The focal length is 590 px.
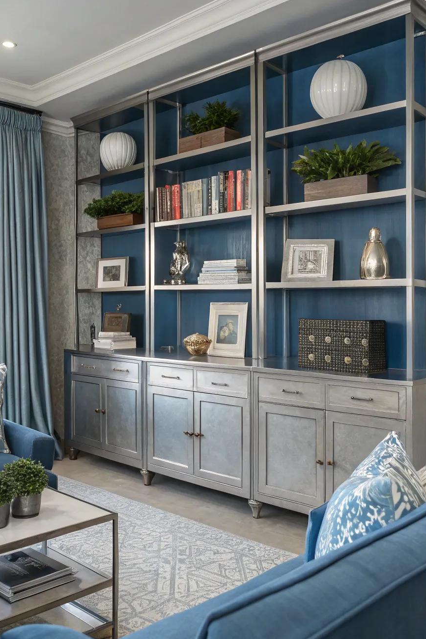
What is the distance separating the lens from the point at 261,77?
3471 millimetres

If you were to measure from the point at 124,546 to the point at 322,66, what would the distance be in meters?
2.73

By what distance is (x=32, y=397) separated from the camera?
15.1ft

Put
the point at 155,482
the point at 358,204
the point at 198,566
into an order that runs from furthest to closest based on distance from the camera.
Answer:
the point at 155,482
the point at 358,204
the point at 198,566

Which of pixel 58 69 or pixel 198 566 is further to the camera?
pixel 58 69

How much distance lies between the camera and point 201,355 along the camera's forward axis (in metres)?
3.95

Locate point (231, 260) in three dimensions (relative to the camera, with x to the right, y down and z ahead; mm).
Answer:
(121, -387, 3836)

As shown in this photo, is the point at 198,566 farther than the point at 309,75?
No

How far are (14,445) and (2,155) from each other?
2400 mm

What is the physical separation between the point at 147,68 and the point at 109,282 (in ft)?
5.48

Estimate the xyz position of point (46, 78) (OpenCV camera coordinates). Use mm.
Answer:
(-1260, -1825, 4401)

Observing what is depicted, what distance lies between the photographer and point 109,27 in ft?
11.8

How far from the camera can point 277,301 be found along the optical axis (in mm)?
3748

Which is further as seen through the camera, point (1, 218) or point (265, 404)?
point (1, 218)

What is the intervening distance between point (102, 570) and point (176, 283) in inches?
81.2

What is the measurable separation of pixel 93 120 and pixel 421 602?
4.36 m

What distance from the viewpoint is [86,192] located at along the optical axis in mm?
5005

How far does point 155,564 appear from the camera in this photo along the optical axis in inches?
108

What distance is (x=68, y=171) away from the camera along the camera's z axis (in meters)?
5.07

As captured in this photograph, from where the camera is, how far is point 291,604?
2.55 feet

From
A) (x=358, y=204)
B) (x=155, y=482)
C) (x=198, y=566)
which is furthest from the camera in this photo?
(x=155, y=482)

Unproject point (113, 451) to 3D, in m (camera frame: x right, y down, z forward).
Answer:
(-0.72, 0.95, 4.25)

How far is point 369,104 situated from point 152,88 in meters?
1.63
